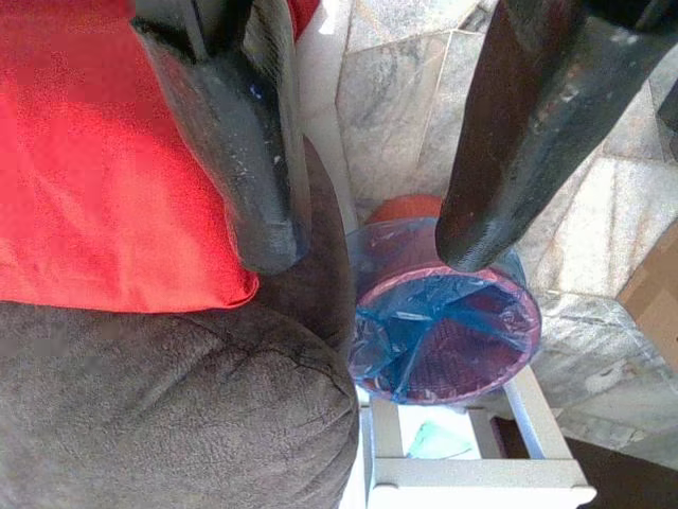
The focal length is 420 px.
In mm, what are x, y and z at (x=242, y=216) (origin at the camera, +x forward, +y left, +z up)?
(77, 18, 8)

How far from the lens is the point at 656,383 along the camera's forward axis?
3.368ft

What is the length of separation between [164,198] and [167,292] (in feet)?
0.13

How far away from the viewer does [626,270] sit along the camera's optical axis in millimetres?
831

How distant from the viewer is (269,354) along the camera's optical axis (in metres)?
0.20

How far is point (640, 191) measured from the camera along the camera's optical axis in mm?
728

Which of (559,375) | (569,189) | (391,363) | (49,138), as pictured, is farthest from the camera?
(559,375)

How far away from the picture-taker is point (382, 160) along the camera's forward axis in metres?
0.70

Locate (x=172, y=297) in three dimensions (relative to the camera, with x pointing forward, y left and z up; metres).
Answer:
(0.179, 0.072, -0.017)

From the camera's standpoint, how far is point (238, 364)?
0.20 metres

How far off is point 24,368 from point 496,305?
0.52 metres

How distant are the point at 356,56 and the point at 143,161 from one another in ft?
1.66

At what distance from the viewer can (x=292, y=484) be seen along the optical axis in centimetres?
21.1

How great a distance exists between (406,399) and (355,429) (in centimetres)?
42.5

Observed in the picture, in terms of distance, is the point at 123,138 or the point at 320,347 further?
the point at 320,347

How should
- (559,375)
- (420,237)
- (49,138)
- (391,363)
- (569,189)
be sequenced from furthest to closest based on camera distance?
(559,375), (569,189), (391,363), (420,237), (49,138)

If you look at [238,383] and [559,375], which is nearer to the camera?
[238,383]

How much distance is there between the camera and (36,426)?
0.633 feet

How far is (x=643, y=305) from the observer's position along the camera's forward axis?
797 mm

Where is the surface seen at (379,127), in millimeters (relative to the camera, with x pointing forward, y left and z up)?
(666, -63, 208)

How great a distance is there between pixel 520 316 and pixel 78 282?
50.8 cm

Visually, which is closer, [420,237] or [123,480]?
[123,480]
